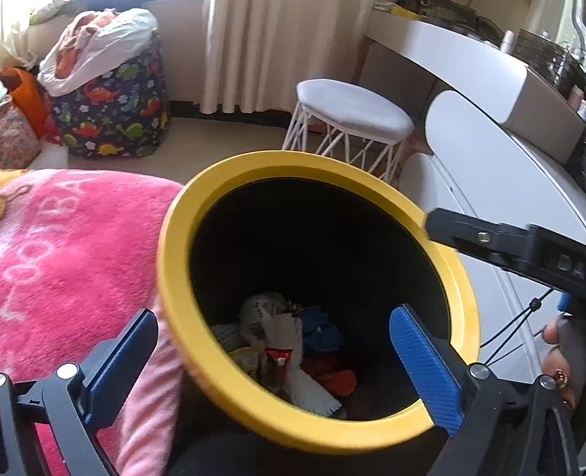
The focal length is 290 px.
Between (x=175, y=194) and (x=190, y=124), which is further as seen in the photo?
(x=190, y=124)

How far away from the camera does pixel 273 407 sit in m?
0.118

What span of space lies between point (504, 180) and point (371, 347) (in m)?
0.388

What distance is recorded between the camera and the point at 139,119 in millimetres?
932

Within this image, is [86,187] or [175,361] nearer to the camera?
[175,361]

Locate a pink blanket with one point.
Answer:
(6, 283)

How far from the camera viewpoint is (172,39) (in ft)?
3.193

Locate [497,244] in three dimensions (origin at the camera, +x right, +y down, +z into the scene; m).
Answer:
(0.098, 0.003, 0.112)

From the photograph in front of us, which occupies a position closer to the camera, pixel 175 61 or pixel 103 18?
pixel 103 18

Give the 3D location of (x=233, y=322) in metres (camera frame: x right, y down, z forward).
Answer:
(-0.077, 0.112, 0.362)

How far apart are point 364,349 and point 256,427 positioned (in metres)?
0.249

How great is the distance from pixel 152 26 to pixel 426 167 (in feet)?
3.520

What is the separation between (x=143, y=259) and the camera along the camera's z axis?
8.44 inches

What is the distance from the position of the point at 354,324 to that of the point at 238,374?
10.47 inches

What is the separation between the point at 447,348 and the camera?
0.079 meters

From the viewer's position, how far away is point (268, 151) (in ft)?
0.885

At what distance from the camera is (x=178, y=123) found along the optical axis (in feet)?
4.139

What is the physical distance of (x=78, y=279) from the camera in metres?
0.178
